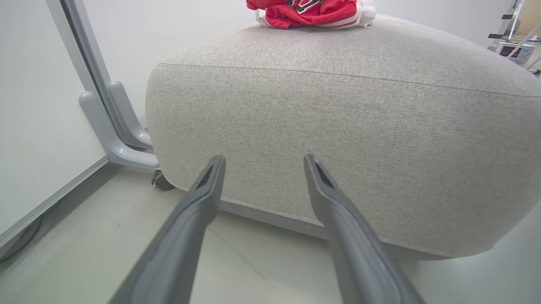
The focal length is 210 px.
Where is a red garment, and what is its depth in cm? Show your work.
Position in the image: (290, 13)
Endpoints: (265, 14), (356, 14)
Span in the image = 356 - 265 = 91 px
Real span: about 13.6 cm
Distance from the camera = focal length * real span / span in the image = 210 * 13.6 / 91 = 31.4 cm
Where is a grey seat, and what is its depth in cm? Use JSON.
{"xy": [386, 97], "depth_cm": 21.0}
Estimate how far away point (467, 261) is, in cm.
36.9
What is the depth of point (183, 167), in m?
0.341
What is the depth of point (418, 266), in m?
0.365
